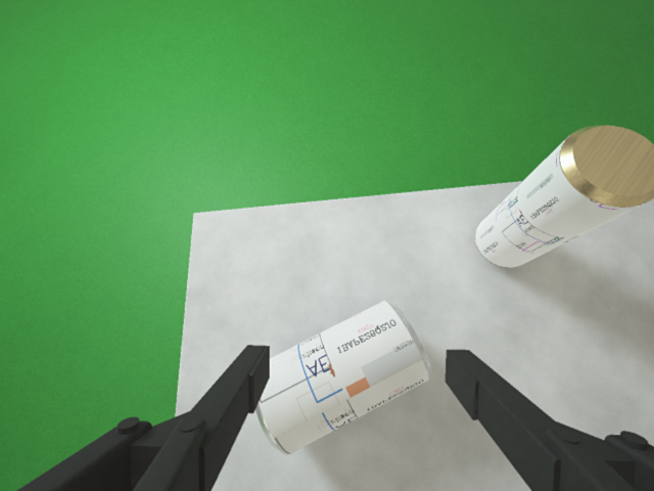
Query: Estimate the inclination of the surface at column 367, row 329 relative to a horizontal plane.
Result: About 33 degrees.
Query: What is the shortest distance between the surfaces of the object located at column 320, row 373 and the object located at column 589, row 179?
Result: About 10.4 cm.
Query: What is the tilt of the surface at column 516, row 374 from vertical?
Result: About 90 degrees.
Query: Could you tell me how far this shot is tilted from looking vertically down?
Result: About 20 degrees.
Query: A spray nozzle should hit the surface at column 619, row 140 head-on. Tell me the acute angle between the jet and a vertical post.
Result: About 0 degrees.
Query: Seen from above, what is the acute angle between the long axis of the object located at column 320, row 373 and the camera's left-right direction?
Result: About 26 degrees.
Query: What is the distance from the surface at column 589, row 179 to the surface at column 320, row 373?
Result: About 19.5 cm.
